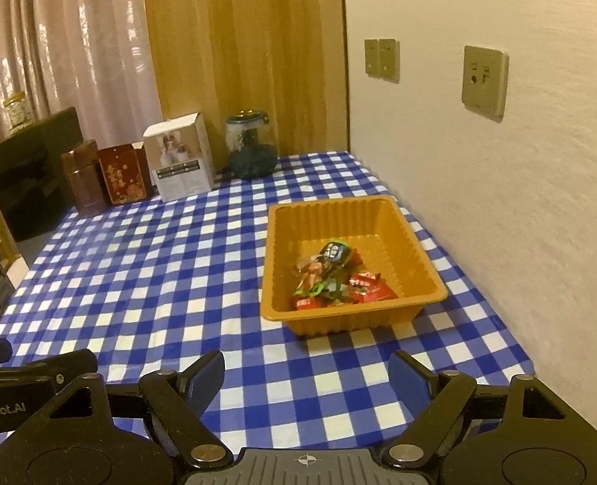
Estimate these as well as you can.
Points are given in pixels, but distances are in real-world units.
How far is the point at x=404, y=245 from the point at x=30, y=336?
Close to 64.1 cm.
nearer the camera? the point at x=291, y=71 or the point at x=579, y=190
That's the point at x=579, y=190.
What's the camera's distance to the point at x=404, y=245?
The point at x=404, y=245 sits about 47.4 cm away.
